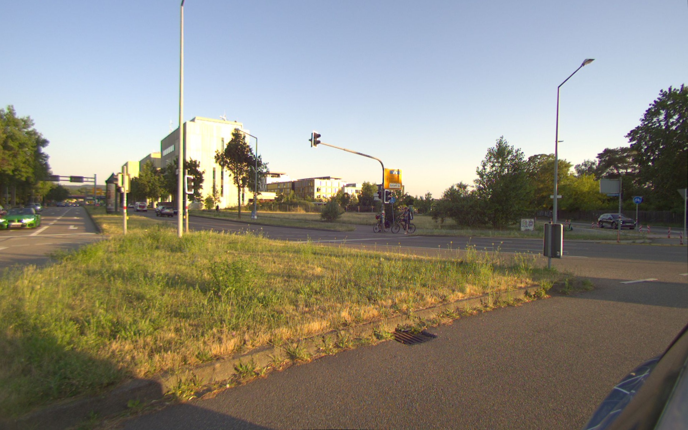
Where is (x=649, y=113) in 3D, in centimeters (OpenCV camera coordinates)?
(4657, -1409, 5343)

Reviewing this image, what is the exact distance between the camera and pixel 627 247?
53.2 ft

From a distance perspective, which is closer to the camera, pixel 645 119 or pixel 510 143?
pixel 510 143

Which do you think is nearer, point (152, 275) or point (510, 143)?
point (152, 275)

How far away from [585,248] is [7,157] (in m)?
61.1

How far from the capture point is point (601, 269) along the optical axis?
373 inches

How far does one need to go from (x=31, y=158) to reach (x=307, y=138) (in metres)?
45.7

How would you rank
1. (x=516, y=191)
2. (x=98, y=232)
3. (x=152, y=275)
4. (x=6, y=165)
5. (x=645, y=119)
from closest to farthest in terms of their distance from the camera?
(x=152, y=275)
(x=98, y=232)
(x=516, y=191)
(x=6, y=165)
(x=645, y=119)

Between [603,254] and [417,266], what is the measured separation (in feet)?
32.2

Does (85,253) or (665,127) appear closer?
(85,253)

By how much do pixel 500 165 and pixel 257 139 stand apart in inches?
1035

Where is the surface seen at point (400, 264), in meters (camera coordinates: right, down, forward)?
(1.37, 1.15, 7.98)

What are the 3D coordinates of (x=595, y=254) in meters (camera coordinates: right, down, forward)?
(9.30, 1.54, 12.93)

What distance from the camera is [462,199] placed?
31397 millimetres

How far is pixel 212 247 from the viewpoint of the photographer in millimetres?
11085

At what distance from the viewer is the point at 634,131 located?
56563 mm

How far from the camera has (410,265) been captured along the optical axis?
7.89m

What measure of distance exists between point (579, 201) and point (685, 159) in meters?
15.6

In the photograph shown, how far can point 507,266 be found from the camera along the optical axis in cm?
822

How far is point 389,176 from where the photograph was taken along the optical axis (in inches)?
1034

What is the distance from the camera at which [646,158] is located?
54.7 metres

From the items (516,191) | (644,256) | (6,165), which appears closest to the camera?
(644,256)

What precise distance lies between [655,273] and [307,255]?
8.72m
